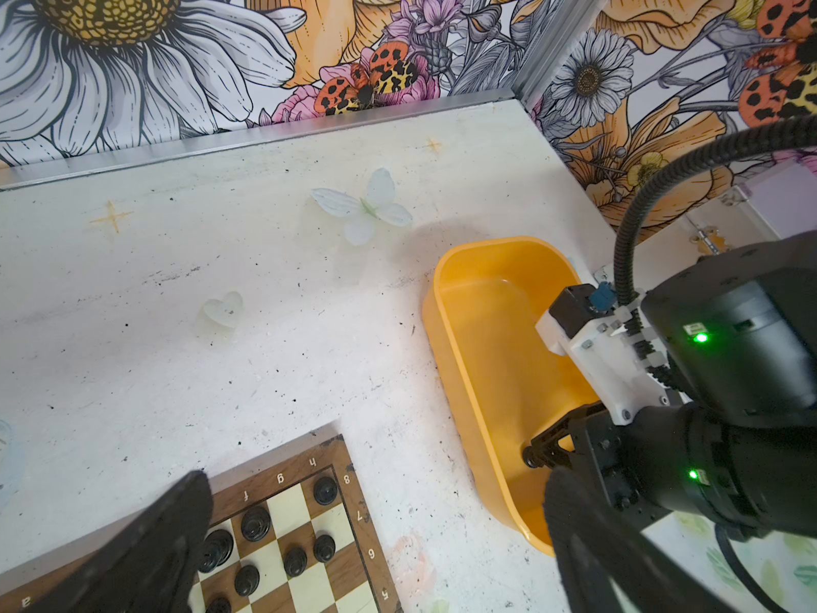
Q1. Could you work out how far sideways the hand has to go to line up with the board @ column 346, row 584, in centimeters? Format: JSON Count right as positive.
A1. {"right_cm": -2.3}

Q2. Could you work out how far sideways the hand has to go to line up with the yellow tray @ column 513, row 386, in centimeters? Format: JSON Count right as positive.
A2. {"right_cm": 14.0}

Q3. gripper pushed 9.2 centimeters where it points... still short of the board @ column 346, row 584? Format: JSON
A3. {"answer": false}

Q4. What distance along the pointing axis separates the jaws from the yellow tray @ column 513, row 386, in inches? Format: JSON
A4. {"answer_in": 8.5}

